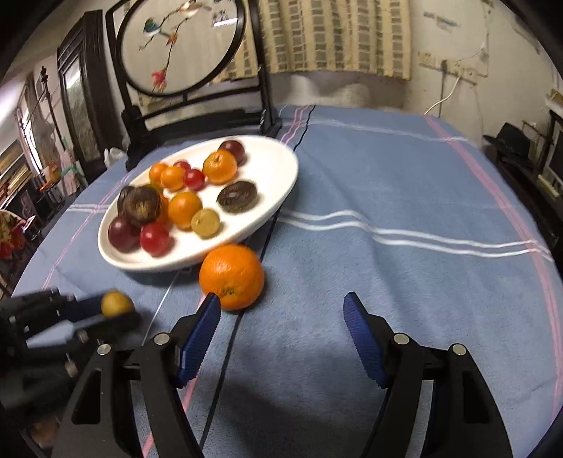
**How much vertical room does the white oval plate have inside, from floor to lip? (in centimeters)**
3 cm

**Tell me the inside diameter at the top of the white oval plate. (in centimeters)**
24 cm

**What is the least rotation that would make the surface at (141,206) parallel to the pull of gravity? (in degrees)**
40 degrees

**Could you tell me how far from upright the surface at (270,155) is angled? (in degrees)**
47 degrees

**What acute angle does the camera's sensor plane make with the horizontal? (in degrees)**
46 degrees

